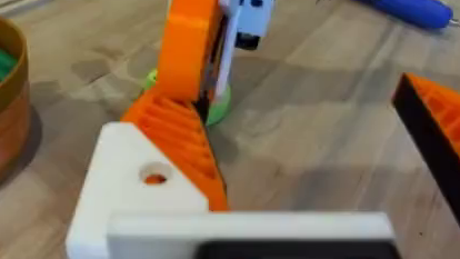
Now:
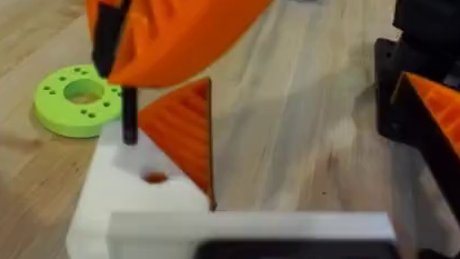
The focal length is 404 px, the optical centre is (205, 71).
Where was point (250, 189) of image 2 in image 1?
[341, 209]
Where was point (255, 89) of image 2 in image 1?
[360, 112]
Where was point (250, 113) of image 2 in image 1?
[352, 135]
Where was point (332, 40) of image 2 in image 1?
[454, 78]
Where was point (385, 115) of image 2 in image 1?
out of view
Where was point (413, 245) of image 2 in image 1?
out of view
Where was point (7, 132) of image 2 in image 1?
[125, 107]
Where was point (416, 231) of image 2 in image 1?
out of view
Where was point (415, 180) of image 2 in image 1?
out of view
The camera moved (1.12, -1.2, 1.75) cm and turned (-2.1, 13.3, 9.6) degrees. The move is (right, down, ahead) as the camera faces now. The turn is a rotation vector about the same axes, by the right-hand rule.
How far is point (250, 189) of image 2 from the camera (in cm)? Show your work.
Match in image 1: (341, 209)
Lens distortion: small
Corrected for the turn = (341, 209) rotated by (2.1, -13.3, -9.6) degrees = (260, 170)
Parallax in y = 170 - 189 = -19 px
Pixels from centre = 170 - 71 = 99 px
Depth = (focal length * move down - pixels from centre * move ahead) / parallax = (404 * (-1.2) - 99 * 1.75) / (-19) = (-484.8 - 173.25) / (-19) = -658.05 / (-19) = 34.6 cm
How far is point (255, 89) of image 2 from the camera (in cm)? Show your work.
Match in image 1: (360, 112)
Lens distortion: small
Corrected for the turn = (360, 112) rotated by (2.1, -13.3, -9.6) degrees = (263, 78)
Parallax in y = 78 - 89 = -11 px
Pixels from centre = 78 - 71 = 7 px
Depth = (focal length * move down - pixels from centre * move ahead) / parallax = (404 * (-1.2) - 7 * 1.75) / (-11) = (-484.8 - 12.25) / (-11) = -497.05 / (-11) = 45.2 cm
